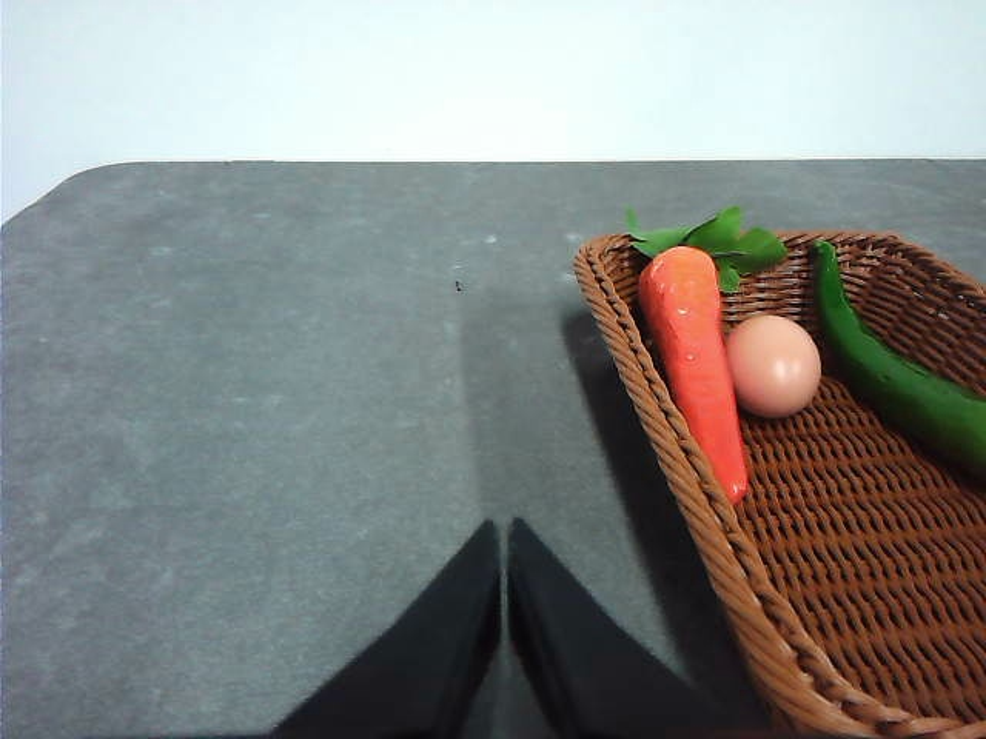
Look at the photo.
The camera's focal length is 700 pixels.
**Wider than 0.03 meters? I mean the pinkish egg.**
Yes.

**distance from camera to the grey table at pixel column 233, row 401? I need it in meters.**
0.357 meters.

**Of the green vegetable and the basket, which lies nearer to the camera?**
The basket.

